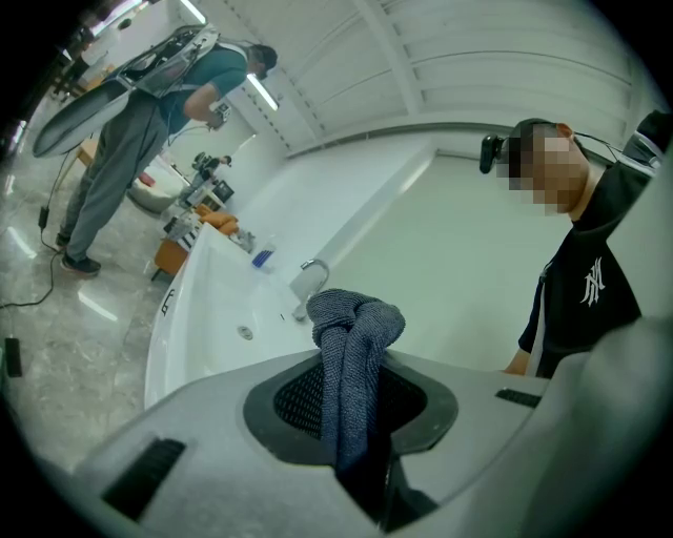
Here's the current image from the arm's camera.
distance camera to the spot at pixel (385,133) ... 68.8 inches
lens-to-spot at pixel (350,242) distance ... 43.8 inches
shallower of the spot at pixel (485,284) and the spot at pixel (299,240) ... The spot at pixel (485,284)
